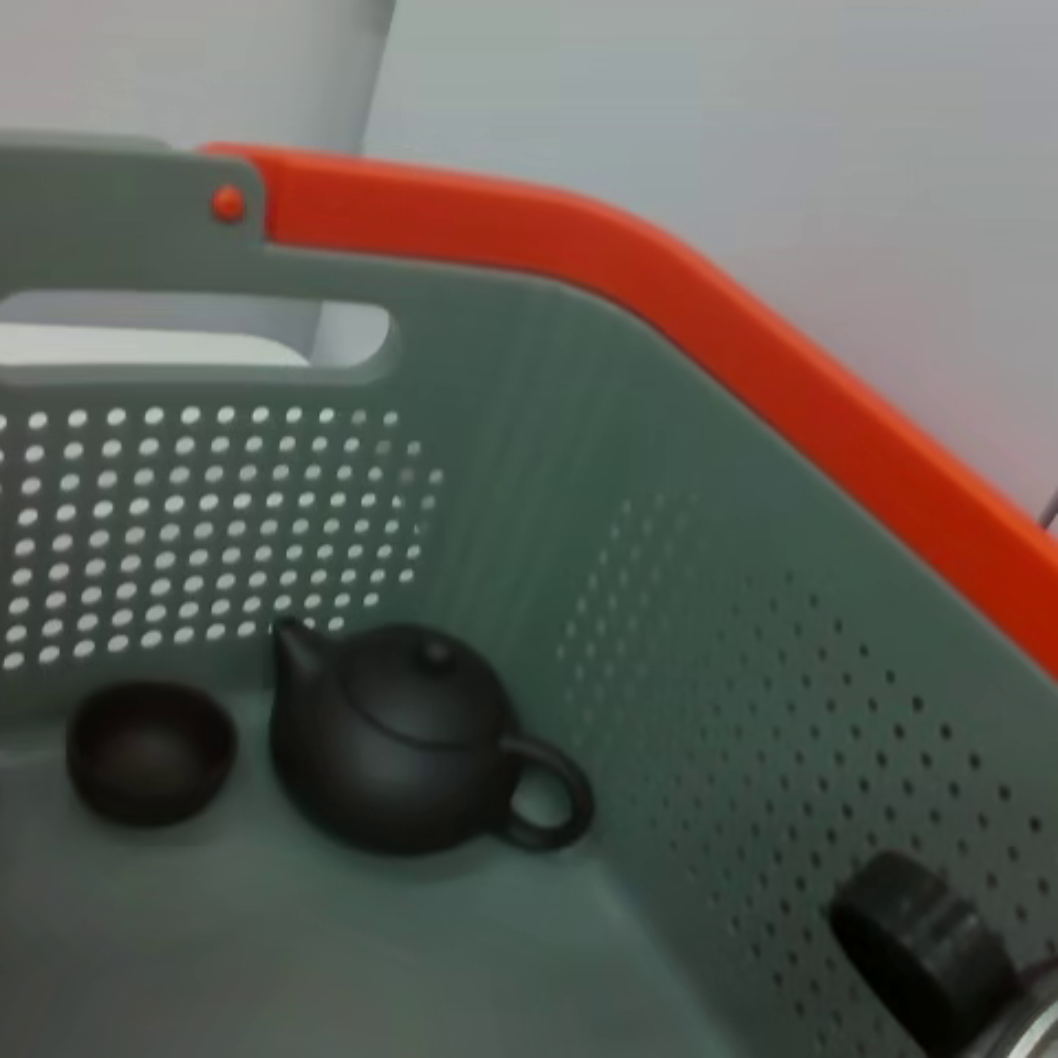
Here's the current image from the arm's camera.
Input: How wide is the dark teapot @ (406, 746) where the fingers would close on it? [centimetres] Don't use digits.
Output: eight centimetres
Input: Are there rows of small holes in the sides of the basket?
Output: Yes, the sides have many small holes in rows.
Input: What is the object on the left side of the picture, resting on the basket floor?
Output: A small dark bowl or cup
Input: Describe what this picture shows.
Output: A black teapot and a small dark cup sit inside a grey-green plastic basket with an orange-red handle, with part of a black gripper at the lower right.
